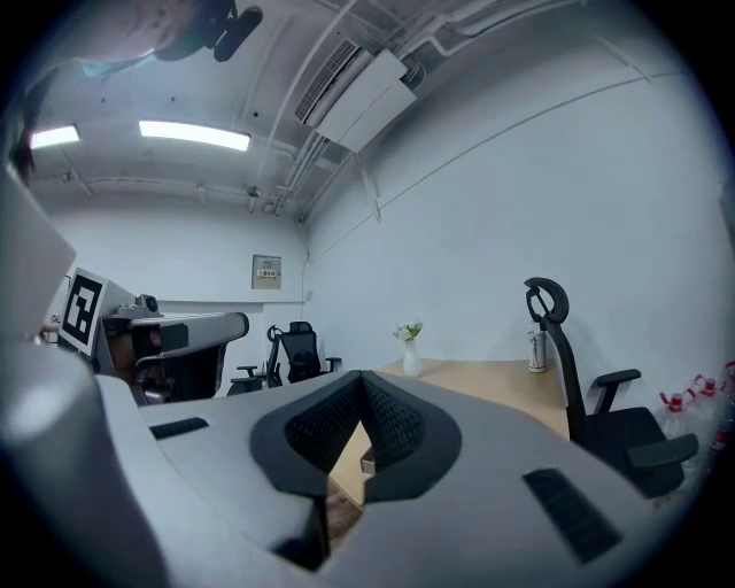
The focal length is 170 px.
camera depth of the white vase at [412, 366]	0.87 metres
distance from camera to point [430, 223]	1.21 metres
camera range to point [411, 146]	1.33 metres
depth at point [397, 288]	1.45 metres
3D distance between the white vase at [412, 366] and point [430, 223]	1.01 metres
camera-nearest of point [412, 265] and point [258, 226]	Point [412, 265]
